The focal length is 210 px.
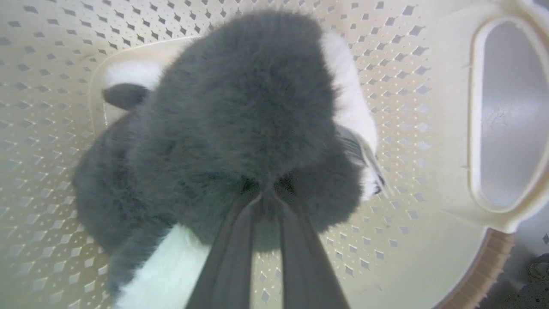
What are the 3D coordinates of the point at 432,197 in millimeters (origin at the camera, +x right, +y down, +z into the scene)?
(111, 34, 144)

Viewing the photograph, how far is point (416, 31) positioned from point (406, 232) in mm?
139

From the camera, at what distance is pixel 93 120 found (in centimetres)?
19.0

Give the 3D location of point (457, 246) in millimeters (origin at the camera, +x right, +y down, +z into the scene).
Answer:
(111, 58, 121)

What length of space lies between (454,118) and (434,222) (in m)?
0.07

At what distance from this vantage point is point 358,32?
173 millimetres

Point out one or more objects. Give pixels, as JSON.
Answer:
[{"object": "plush toy", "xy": [248, 107]}]

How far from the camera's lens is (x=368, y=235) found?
17.1 centimetres

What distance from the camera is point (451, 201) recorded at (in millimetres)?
131

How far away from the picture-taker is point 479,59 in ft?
0.36

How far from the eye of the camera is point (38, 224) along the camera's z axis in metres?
0.13

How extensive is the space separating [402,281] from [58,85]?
0.927 ft

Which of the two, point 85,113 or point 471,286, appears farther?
point 85,113

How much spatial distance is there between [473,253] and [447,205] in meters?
0.03

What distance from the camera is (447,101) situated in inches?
5.13

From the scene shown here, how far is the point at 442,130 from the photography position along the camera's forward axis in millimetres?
135

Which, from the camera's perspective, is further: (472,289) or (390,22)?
(390,22)
